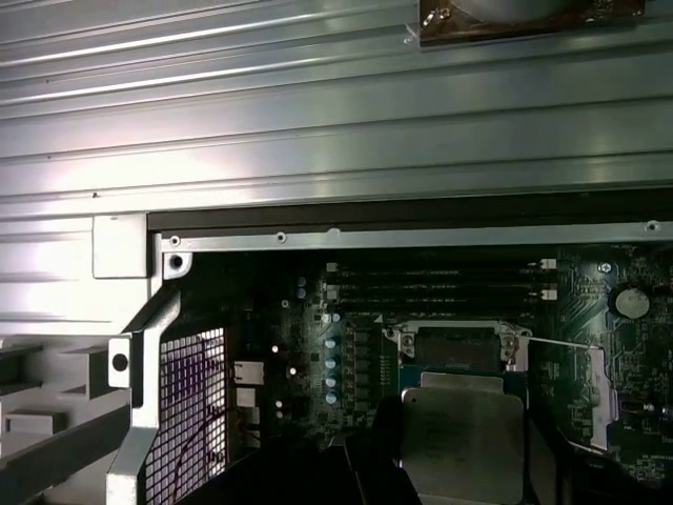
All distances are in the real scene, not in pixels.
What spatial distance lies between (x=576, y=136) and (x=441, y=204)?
0.689 feet

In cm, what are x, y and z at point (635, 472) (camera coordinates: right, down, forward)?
(19.4, 13.7, 26.6)

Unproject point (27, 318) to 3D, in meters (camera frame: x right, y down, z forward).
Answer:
(-0.301, 0.057, 0.404)

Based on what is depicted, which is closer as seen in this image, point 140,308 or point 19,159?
point 140,308

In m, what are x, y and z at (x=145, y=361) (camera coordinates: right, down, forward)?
(-0.093, 0.049, 0.203)

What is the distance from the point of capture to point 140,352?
0.21m

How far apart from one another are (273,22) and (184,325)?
27.4 cm

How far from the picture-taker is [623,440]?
0.27 m

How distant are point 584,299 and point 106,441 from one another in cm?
37.1

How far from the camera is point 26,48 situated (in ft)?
1.37

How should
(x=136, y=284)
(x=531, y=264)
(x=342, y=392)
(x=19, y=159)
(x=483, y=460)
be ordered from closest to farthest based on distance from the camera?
1. (x=483, y=460)
2. (x=136, y=284)
3. (x=531, y=264)
4. (x=342, y=392)
5. (x=19, y=159)

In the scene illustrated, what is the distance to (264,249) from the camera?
0.17 m

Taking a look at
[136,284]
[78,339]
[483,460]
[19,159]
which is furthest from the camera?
[19,159]

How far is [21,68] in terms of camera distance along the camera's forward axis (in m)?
0.42

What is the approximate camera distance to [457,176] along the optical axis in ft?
1.05

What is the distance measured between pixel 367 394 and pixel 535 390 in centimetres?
11.6

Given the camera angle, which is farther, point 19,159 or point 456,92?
point 19,159

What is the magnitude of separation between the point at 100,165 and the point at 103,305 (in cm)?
13.1

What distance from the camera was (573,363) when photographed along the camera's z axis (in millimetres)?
277

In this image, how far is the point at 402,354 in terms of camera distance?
30.3 cm

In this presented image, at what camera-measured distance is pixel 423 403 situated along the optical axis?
0.15 m

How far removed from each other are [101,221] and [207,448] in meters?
0.16

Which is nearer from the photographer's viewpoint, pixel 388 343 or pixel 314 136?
pixel 388 343
